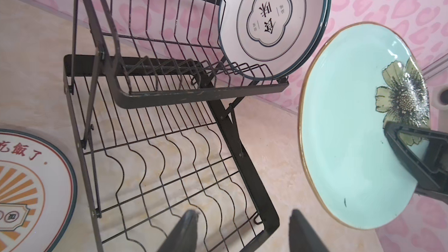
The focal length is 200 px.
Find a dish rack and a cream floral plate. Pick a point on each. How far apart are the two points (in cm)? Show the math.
Dish rack: at (164, 158), depth: about 40.3 cm
Cream floral plate: at (363, 85), depth: about 22.3 cm
Gap across the image: about 31.6 cm
Depth gap = 40.3 - 22.3 = 18.0 cm
Distance = sqrt(gap across the image^2 + depth gap^2) = sqrt(31.6^2 + 18.0^2) = 36.4 cm
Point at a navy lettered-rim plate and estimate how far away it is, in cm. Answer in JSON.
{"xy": [276, 3], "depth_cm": 32.3}
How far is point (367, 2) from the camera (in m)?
0.537
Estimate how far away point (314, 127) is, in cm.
19.1
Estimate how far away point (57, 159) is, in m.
0.300
